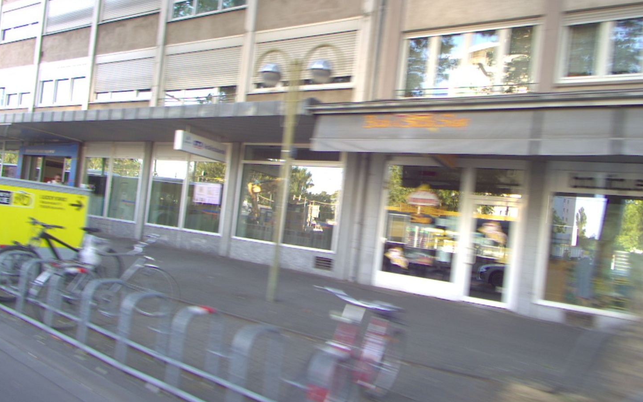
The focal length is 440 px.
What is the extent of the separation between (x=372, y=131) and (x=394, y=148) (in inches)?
22.4

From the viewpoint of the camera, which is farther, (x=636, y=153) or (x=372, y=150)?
(x=372, y=150)

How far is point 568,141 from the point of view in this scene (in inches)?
239

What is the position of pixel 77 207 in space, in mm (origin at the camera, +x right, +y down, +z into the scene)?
(-4248, 120, 7805)

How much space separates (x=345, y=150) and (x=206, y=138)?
573cm

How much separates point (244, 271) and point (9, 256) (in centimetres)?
512

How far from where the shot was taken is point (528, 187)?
835 centimetres

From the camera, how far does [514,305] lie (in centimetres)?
827

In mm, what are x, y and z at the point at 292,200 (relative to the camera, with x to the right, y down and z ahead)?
(-764, 5, 11899)

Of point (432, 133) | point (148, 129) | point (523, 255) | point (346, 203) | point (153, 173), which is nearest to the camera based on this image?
point (432, 133)

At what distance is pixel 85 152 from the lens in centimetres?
1616

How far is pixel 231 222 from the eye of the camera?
1222 centimetres

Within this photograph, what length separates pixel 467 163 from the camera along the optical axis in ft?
29.7

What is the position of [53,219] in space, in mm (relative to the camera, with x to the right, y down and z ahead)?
(-4463, 310, 7468)

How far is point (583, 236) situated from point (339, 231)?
5.07m

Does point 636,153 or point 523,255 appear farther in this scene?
point 523,255

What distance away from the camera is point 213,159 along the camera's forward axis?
11.6 m

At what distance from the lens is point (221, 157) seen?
1185cm

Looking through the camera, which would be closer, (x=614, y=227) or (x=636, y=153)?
(x=636, y=153)

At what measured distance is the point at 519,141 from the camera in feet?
21.1

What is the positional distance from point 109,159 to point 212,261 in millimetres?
6721

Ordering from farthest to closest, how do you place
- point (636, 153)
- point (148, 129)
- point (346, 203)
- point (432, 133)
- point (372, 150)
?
1. point (148, 129)
2. point (346, 203)
3. point (372, 150)
4. point (432, 133)
5. point (636, 153)

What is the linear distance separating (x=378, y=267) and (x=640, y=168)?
5.27 m
